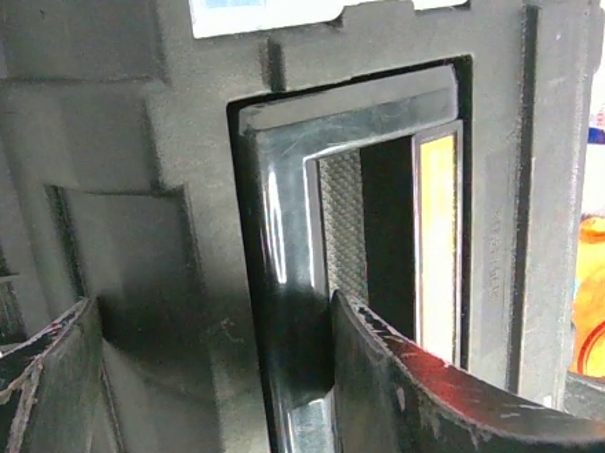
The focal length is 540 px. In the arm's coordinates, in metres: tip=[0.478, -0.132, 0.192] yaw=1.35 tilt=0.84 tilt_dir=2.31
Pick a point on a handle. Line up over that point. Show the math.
Handle: pixel (288, 320)
Where the gripper would land: (218, 309)
Gap right in the picture ≈ 0.004 m
Gap up in the picture ≈ 0.004 m
Picture right, in the arm's axes = (cos(yaw), sin(yaw)) = (cos(1.35), sin(1.35)) = (0.219, 0.976)
Picture up, in the arm's axes = (-sin(yaw), cos(yaw)) = (-0.976, 0.219)
Move = gap right × picture right + gap up × picture up = 0.004 × (0.219, 0.976) + 0.004 × (-0.976, 0.219) = (-0.003, 0.005) m
Goal = tip + move = (0.478, -0.132) + (-0.003, 0.005) = (0.475, -0.127) m
Length of the move = √((-0.003)² + 0.005²) = 0.006 m
Lined up already (within 0.02 m)? 0.006 < 0.02, so yes
